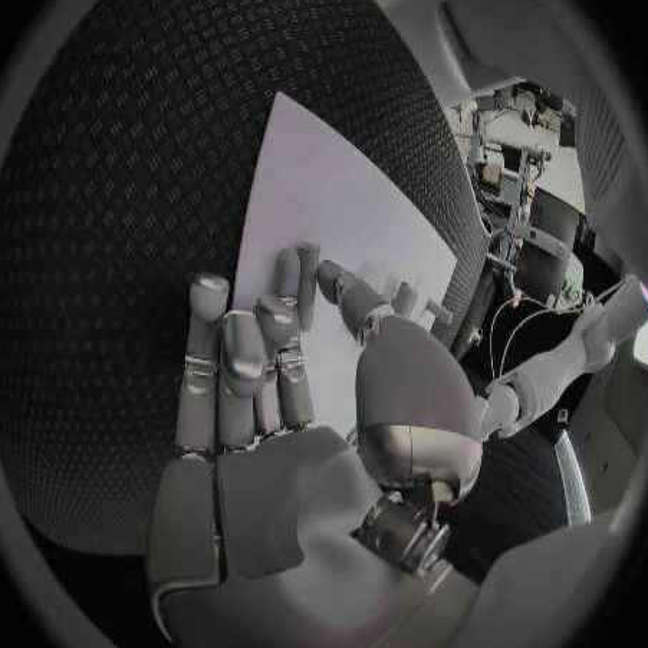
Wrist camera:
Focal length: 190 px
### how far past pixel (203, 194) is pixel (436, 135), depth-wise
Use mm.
81 mm.

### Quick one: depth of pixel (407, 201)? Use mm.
170 mm.

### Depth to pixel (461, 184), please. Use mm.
241 mm.

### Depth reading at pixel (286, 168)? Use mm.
97 mm.

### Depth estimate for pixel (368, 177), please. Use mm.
133 mm.

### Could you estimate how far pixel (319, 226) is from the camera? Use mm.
127 mm.

